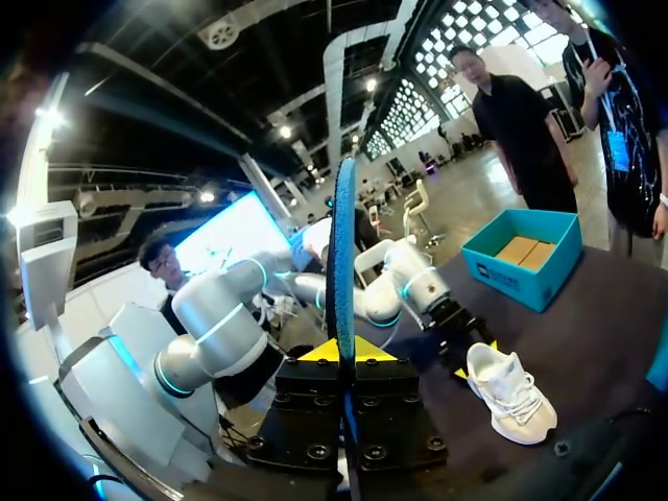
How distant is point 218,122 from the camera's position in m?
4.057

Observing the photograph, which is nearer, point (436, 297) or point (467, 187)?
point (436, 297)

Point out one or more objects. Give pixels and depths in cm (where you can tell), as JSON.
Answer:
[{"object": "sneaker", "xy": [510, 390], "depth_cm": 25.1}, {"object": "insole", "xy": [342, 251]}]

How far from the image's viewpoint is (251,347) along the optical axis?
0.339 m

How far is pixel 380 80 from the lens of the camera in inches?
218.98

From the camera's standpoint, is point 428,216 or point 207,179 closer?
point 428,216

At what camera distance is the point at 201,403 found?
36.7 cm

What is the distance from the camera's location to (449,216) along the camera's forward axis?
3.720 meters

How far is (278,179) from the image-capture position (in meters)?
7.227

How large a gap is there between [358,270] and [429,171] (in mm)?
6485

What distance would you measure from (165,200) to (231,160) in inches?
93.84

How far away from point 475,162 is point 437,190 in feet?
5.626

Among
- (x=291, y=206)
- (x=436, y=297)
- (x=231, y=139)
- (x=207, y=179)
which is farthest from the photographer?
(x=291, y=206)

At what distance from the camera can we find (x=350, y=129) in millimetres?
7251

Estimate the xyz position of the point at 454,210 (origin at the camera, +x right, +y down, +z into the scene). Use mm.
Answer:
(2032, -891, 3824)

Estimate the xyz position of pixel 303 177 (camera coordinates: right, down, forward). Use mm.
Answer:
(-1635, -2818, 7411)

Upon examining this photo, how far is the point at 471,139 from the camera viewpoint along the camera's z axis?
5864mm

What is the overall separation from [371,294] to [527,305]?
0.466 metres
